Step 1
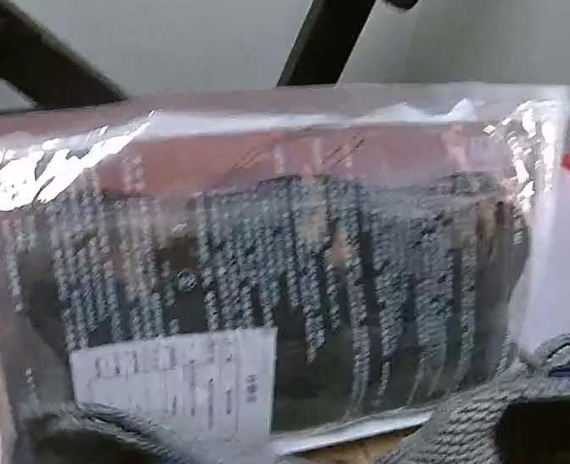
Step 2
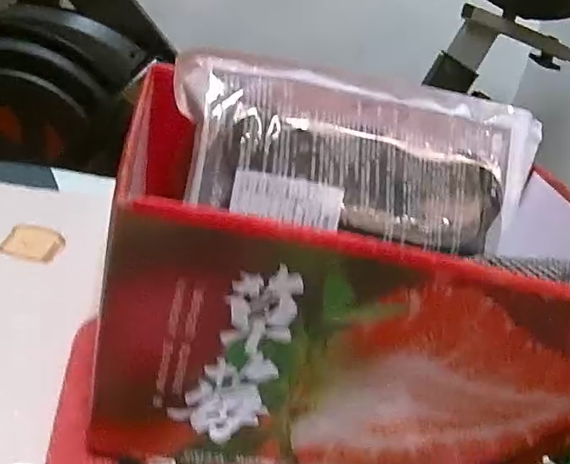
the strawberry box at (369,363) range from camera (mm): 261
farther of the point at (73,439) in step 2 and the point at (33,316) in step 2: point at (33,316) in step 2
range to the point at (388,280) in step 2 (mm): 243
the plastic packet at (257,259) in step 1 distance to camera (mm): 215
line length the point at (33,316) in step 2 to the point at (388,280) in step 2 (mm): 215
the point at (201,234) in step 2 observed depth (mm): 224
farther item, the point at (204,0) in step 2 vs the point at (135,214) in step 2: point at (204,0) in step 2
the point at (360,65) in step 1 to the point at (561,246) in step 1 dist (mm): 855
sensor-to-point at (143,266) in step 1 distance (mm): 198
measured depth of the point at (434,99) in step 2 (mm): 437
